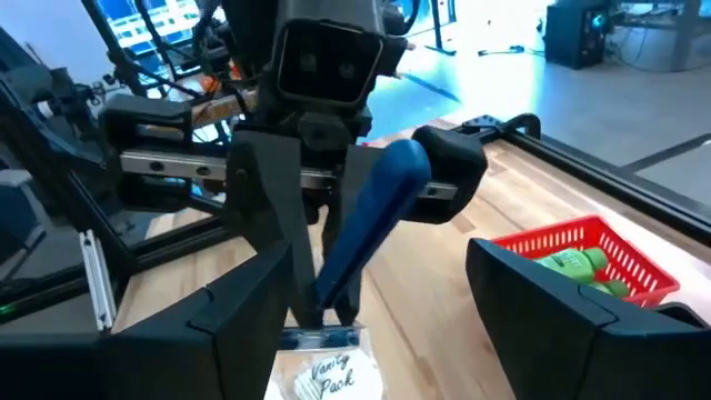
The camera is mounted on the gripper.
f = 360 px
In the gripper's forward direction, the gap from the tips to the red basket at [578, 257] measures 0.22m.
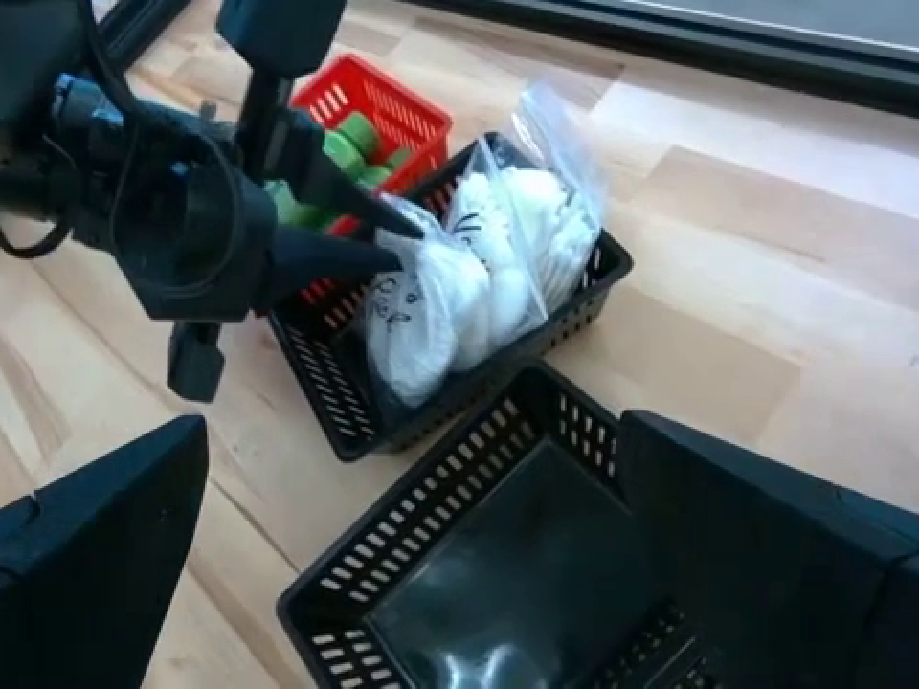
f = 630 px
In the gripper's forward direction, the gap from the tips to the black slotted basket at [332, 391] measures 0.19m.
